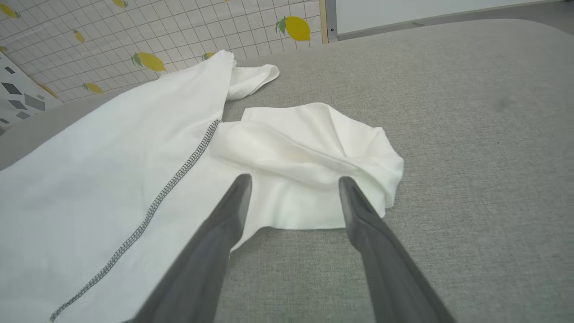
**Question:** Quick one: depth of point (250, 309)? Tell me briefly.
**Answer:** From the lens, point (250, 309) is about 14.5 centimetres away.

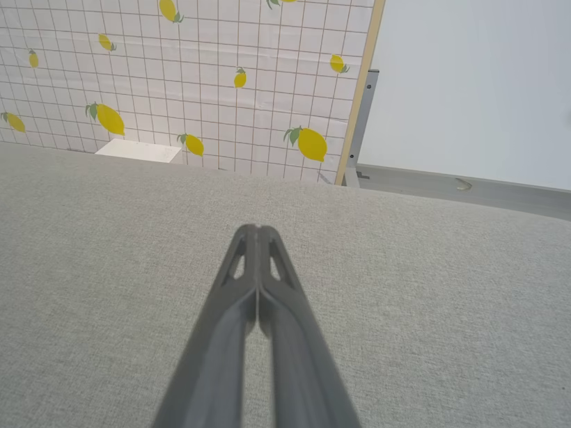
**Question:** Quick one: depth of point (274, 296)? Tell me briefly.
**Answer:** From the lens, point (274, 296) is about 8.0 centimetres away.

